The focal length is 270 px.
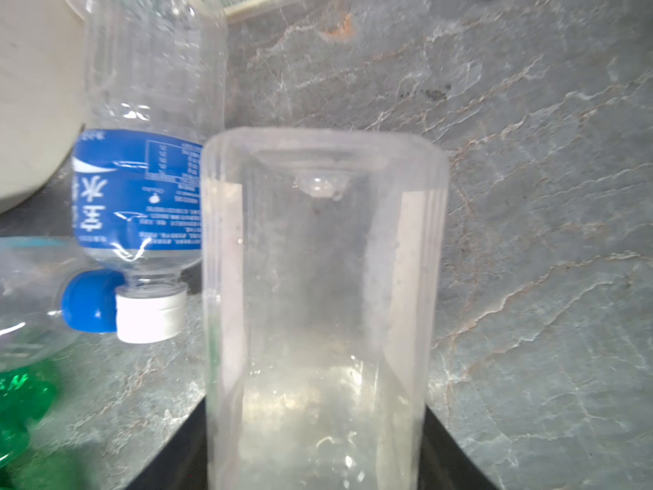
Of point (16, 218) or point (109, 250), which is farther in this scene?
point (16, 218)

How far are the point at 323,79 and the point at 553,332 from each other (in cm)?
18.4

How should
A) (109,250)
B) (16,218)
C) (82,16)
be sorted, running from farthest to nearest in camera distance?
1. (16,218)
2. (82,16)
3. (109,250)

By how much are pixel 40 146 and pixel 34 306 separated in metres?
0.09

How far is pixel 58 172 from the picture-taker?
0.17 metres

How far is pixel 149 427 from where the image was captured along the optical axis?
6.83 inches

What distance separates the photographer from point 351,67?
0.524ft

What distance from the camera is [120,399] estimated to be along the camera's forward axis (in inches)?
6.87

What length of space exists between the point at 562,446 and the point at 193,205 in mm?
224

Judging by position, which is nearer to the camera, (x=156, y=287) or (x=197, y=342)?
(x=156, y=287)

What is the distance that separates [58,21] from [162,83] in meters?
0.10

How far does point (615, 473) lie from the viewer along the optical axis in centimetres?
15.8

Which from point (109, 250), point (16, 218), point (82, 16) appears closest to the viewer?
point (109, 250)

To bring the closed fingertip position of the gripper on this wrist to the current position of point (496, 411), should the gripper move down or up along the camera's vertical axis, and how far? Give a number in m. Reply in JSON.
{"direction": "down", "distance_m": 0.039}

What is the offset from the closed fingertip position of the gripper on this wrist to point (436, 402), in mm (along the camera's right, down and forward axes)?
(69, 36, 67)

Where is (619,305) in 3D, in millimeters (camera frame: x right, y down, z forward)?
(153, 30, 156)

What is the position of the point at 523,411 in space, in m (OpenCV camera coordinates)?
(0.107, 0.085, 0.160)

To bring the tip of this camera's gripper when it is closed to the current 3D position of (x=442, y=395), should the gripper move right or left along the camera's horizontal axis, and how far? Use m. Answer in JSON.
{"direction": "right", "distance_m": 0.072}

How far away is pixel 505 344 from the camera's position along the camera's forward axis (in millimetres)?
159

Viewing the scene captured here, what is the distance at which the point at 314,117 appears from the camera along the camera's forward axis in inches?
6.38

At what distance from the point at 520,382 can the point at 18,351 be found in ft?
0.86

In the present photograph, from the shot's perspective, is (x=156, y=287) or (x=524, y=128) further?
(x=524, y=128)

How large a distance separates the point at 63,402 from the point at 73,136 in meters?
0.17

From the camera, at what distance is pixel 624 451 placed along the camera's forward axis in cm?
15.8

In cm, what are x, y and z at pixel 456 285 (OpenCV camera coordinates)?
(7.2, 2.1, 16.0)

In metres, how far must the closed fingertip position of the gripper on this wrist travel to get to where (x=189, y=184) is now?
0.09

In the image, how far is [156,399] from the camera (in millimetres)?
173
